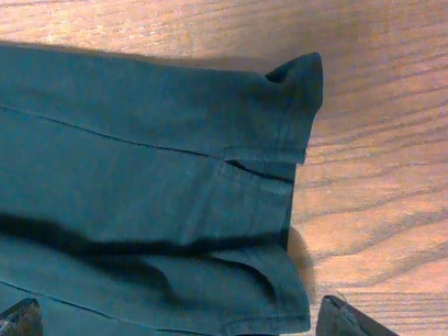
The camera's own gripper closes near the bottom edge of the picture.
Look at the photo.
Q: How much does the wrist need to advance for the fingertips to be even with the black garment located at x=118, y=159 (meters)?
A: 0.153 m.
